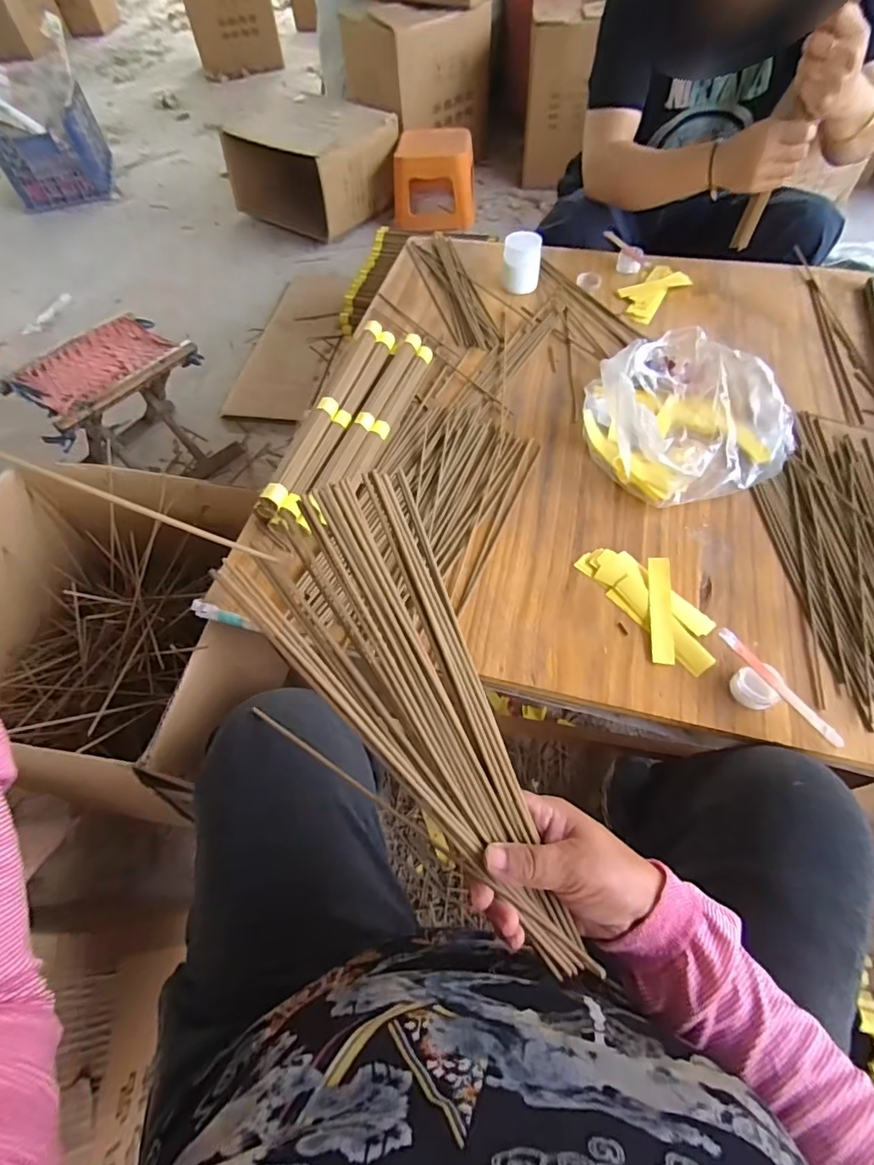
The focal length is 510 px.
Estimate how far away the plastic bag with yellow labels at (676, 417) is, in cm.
58.7
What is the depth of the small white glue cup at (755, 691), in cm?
45.1
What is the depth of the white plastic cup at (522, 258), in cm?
78.6
